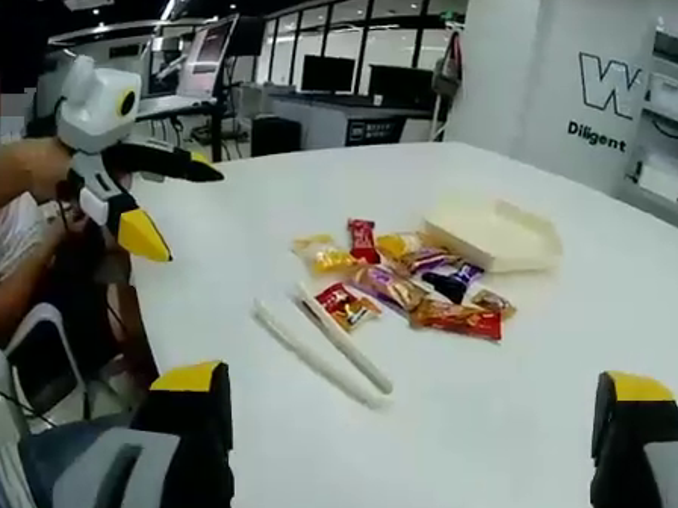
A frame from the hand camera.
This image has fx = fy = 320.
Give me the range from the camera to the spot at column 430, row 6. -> 2.809 metres
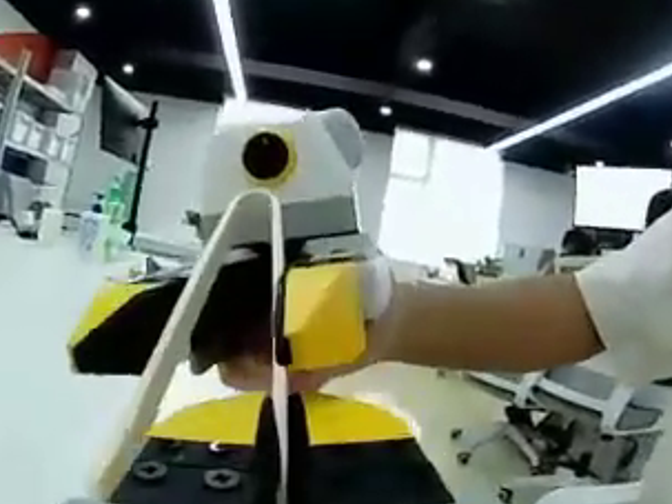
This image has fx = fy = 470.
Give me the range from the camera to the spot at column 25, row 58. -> 2.795 metres
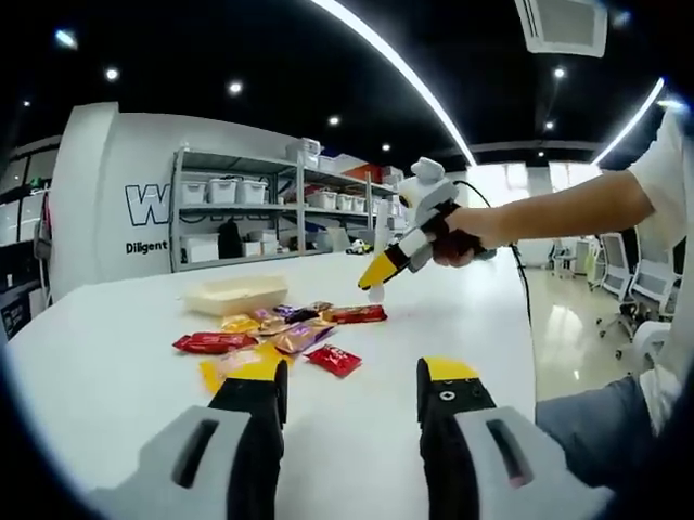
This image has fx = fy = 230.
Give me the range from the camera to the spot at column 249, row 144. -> 2.677 metres
